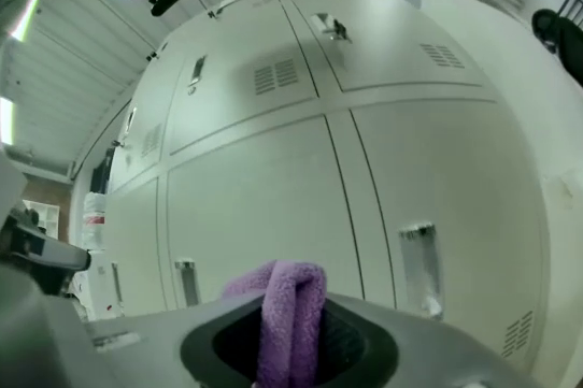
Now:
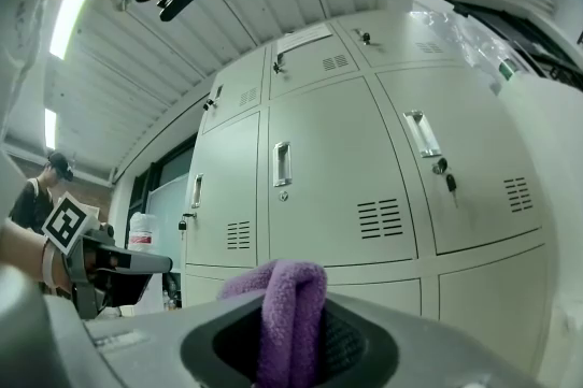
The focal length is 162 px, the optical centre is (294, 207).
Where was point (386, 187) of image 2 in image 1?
[285, 56]
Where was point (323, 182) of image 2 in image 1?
[228, 69]
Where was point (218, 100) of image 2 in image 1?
[162, 53]
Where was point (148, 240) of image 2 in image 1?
[102, 220]
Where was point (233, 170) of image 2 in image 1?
[160, 92]
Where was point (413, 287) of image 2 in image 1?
[318, 126]
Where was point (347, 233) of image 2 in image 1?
[243, 96]
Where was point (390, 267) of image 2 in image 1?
[287, 111]
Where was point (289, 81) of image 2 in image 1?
[222, 22]
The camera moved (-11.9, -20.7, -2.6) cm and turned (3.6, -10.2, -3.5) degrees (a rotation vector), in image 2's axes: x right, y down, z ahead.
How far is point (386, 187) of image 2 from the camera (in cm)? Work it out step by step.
Same point in image 1: (285, 56)
Lens distortion: too large to triangulate
Depth ~ 25.6 cm
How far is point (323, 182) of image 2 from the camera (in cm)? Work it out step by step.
Same point in image 1: (228, 69)
Lens distortion: too large to triangulate
Depth ~ 30.4 cm
